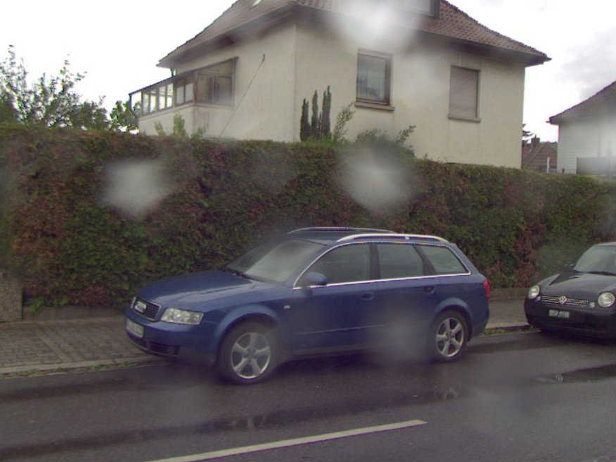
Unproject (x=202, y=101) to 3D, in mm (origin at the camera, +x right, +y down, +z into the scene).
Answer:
(-3124, -3677, 20340)

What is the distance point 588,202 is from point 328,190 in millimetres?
6970

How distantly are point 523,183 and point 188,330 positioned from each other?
968cm

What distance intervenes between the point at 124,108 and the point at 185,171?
824 inches

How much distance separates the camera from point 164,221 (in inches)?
388

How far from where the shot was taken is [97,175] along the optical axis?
9136mm

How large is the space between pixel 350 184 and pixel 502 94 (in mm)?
12746

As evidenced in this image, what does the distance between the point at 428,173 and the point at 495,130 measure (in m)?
10.9

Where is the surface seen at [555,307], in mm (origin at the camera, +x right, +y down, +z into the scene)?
(3520, 1055, 10123)

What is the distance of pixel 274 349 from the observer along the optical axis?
699 cm

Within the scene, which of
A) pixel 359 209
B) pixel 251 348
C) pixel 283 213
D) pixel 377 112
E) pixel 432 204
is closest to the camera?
pixel 251 348

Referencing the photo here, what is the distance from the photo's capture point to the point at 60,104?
1799 cm

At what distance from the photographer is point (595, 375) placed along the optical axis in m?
9.76

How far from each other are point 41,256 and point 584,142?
32616mm

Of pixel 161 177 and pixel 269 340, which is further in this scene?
pixel 161 177

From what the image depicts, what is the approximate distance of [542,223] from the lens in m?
15.0

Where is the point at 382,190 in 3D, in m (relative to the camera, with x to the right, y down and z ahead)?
(1.26, -0.68, 12.07)

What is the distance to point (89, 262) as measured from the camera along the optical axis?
9.26 metres

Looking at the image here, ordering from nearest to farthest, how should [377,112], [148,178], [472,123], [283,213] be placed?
[148,178]
[283,213]
[377,112]
[472,123]

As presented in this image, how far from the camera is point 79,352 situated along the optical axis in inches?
302

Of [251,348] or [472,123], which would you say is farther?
[472,123]

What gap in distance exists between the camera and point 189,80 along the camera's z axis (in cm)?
2019

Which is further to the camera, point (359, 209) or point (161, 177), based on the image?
point (359, 209)
